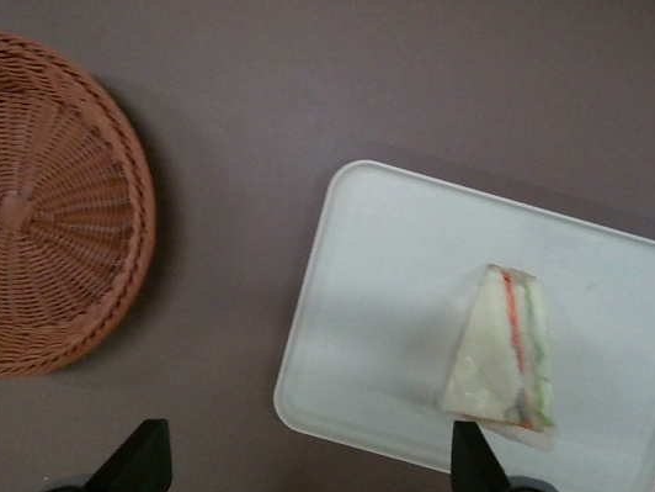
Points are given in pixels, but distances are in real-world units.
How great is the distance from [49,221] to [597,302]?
1.699 feet

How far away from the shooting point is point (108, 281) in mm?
455

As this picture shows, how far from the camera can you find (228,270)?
46.0 centimetres

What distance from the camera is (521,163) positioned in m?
0.43

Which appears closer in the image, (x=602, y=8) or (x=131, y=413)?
(x=602, y=8)

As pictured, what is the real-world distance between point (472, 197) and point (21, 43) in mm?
399

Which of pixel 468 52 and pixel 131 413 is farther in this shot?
pixel 131 413

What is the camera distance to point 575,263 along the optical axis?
428 millimetres

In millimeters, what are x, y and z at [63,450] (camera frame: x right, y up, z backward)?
(-270, -210, -488)

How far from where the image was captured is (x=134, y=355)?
474mm

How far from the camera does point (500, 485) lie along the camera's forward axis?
0.354ft

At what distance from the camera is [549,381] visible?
432mm

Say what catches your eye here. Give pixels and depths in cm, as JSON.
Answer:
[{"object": "sandwich", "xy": [501, 350], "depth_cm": 41.3}, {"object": "reddish-brown woven basket", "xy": [27, 206], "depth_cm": 46.2}, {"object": "cream tray", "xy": [383, 303], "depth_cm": 44.8}]

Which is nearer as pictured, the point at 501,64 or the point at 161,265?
the point at 501,64

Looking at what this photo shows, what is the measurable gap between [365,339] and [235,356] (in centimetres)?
12.7

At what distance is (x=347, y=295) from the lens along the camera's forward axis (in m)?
0.45

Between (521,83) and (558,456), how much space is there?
1.160 feet

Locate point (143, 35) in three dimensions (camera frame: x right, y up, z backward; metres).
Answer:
(-0.167, 0.191, -0.453)
